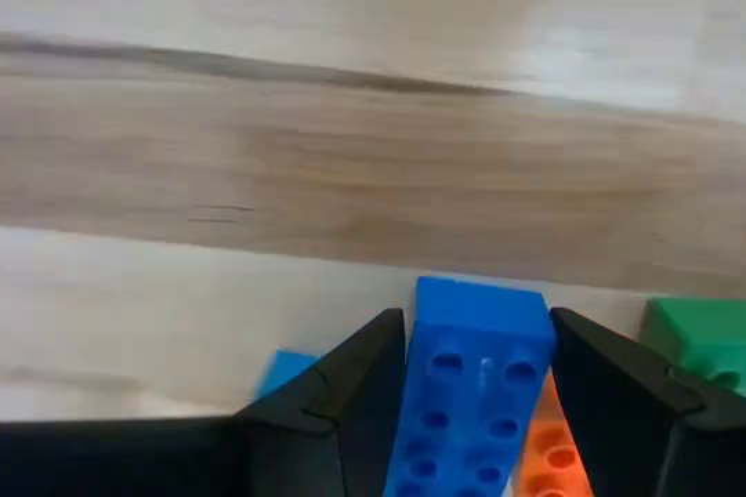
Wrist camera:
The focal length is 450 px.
With x counting up from the image's left edge, would assigning the green block at (x=732, y=340)'s x to the blue block at (x=481, y=344) by mistake give an x that is too small or too large?
A: too small
B: too large
B
Measuring the green block at (x=732, y=340)'s sideways offset from the gripper along the camera's right-to-left axis, is it negative or positive?
A: negative
B: positive
A
